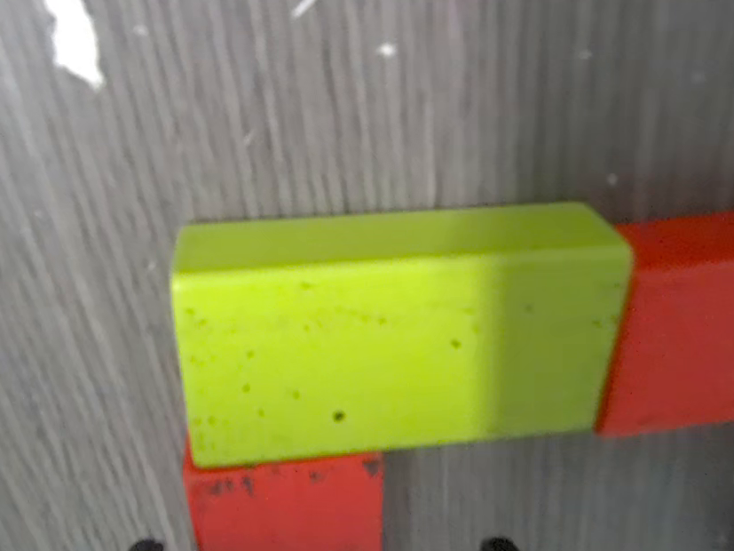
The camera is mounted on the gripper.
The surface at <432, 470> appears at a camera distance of 0.11 m.
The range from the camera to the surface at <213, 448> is 0.08 m.
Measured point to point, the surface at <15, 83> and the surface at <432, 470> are 0.09 m apart.
